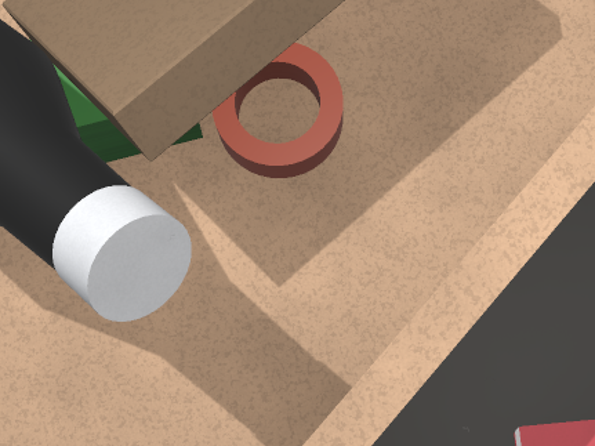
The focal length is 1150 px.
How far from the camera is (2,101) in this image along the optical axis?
1.046 feet

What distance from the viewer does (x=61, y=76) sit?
403 mm

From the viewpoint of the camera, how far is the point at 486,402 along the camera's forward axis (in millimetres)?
425

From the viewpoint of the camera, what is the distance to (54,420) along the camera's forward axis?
16.78 inches

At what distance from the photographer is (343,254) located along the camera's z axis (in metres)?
0.435

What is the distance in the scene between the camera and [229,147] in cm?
42.6

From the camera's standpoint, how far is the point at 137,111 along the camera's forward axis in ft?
1.066

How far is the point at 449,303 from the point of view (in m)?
0.313

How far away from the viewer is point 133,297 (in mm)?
292
